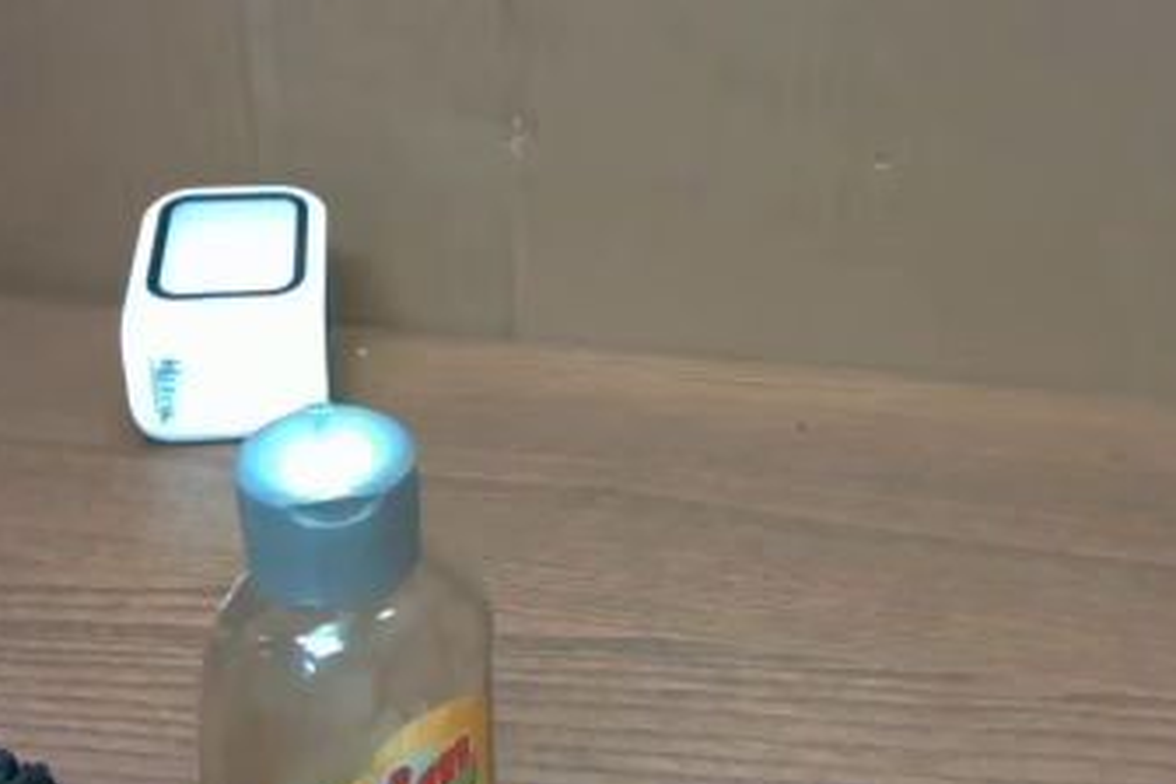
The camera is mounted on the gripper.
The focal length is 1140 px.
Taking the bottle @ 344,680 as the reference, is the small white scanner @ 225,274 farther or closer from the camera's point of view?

farther

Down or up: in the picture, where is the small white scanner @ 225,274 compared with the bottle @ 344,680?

up

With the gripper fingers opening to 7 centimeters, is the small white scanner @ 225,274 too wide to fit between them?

yes

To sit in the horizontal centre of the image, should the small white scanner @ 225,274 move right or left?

right

